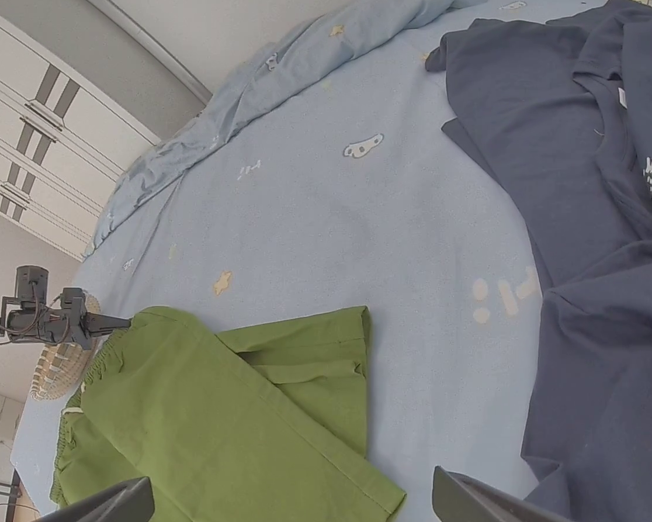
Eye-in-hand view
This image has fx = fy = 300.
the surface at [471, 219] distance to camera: 22.9 centimeters
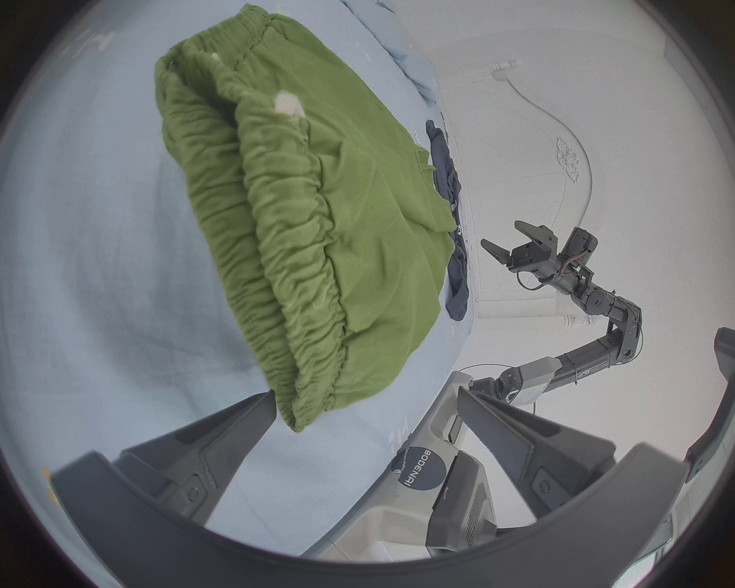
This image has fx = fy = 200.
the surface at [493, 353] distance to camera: 63.8 centimeters
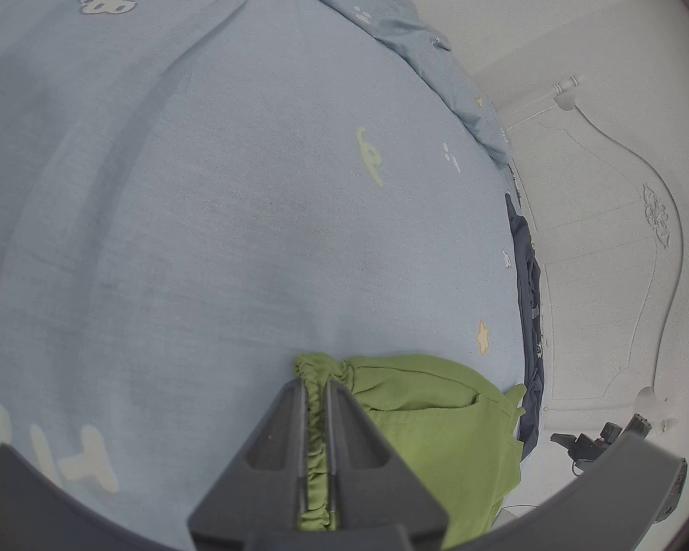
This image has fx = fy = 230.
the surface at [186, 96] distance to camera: 7.2 centimeters
